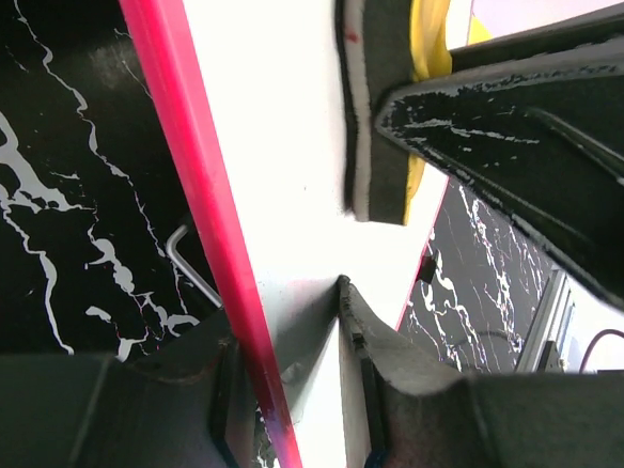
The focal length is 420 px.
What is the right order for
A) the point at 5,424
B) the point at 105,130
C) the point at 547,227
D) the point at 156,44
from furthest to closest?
the point at 105,130
the point at 547,227
the point at 156,44
the point at 5,424

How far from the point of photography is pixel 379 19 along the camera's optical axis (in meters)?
0.095

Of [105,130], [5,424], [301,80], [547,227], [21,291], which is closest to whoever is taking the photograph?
[5,424]

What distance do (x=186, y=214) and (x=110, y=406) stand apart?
189mm

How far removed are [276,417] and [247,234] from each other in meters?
0.056

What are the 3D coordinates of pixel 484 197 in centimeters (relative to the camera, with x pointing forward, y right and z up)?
(11.5, 4.7, 1.0)

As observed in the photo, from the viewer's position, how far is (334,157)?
0.113m

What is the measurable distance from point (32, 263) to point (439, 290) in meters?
0.352

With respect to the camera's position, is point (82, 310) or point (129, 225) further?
point (129, 225)

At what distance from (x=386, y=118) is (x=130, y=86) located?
0.159 metres

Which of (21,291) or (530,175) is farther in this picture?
(21,291)

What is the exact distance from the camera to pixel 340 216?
12.5cm

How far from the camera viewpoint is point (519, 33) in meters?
0.114

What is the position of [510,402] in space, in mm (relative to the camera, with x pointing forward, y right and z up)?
(43, 21, -17)

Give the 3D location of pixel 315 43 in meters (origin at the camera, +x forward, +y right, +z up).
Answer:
(0.091, 0.001, 0.041)

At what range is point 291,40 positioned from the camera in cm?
8.0

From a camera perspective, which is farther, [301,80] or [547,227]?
[547,227]

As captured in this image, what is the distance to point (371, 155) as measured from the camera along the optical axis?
0.396 feet

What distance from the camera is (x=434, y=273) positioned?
411 millimetres

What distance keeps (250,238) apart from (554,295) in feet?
2.549

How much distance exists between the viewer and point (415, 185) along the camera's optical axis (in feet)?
0.436

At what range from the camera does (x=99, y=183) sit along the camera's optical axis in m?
0.194

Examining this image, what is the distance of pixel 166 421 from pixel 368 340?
0.051 meters
